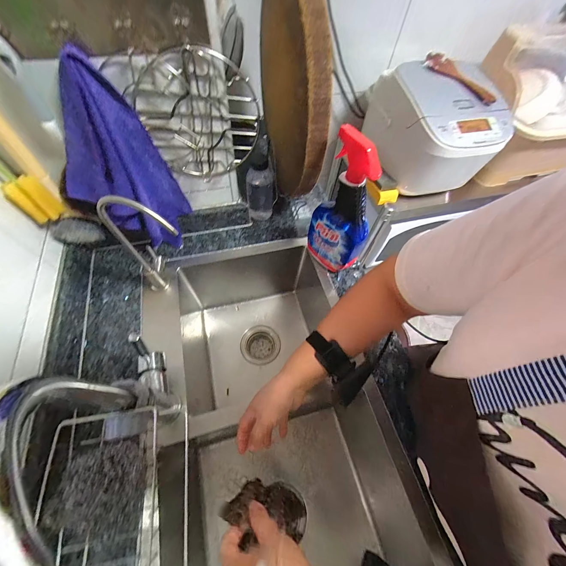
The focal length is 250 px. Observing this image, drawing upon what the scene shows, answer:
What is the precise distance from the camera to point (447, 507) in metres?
0.282

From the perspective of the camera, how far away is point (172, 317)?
517mm

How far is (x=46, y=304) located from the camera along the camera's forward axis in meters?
0.422

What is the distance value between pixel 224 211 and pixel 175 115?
220 mm

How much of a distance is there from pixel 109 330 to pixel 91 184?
0.875 ft

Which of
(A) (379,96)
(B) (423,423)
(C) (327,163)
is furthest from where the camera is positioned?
(C) (327,163)

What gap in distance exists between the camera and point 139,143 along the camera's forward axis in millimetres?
419

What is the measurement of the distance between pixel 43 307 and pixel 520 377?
2.008 ft

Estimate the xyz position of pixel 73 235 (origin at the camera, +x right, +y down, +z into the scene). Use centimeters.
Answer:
(-40.6, -9.2, 48.4)

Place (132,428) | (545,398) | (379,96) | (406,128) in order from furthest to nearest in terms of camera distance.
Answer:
(379,96), (406,128), (132,428), (545,398)

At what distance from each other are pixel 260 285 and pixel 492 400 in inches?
27.41

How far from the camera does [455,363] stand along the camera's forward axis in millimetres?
240

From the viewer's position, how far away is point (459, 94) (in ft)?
1.982

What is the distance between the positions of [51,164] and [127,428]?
1.422 feet

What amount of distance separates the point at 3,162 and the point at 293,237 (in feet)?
1.751

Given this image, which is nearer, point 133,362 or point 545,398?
point 545,398

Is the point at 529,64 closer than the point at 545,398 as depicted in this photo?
No

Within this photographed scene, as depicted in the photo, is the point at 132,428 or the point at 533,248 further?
the point at 132,428

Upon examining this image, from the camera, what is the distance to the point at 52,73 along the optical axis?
1.104 ft

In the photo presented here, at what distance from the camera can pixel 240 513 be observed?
0.315 meters

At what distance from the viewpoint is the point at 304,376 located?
34.7 centimetres

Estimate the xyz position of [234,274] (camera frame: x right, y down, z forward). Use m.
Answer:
(-0.155, -0.028, 0.806)

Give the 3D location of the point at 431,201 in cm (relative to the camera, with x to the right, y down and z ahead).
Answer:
(44.6, -24.5, 75.0)
